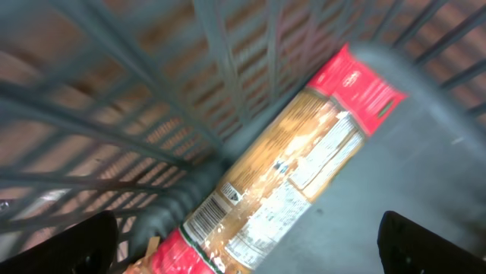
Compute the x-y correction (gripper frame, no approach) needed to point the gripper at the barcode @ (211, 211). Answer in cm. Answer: You'd move 2.9 centimeters to the left and 8.6 centimeters down.
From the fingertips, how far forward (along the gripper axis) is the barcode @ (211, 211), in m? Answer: Still 0.100 meters.
